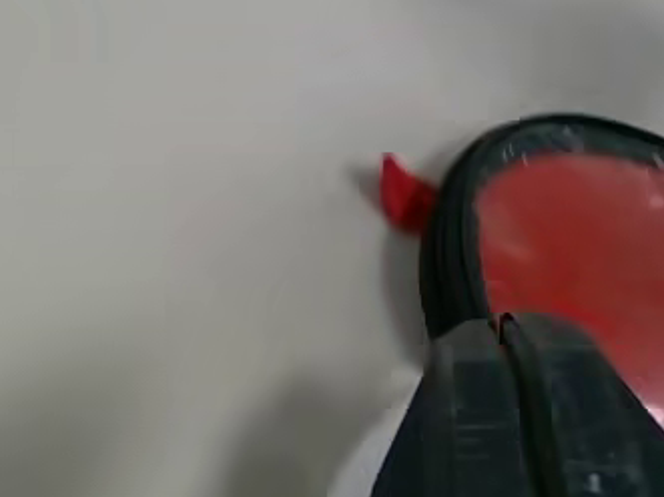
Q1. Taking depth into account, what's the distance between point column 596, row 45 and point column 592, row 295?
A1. 17.7 cm

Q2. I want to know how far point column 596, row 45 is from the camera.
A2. 36.2 cm

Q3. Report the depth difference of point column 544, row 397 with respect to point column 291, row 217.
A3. -16.6 cm

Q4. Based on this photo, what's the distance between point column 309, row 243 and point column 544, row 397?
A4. 16.4 cm

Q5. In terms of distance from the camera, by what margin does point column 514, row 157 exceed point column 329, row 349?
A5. 5.2 cm

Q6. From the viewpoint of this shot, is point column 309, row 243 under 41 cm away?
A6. Yes

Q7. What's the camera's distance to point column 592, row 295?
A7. 23.1 cm

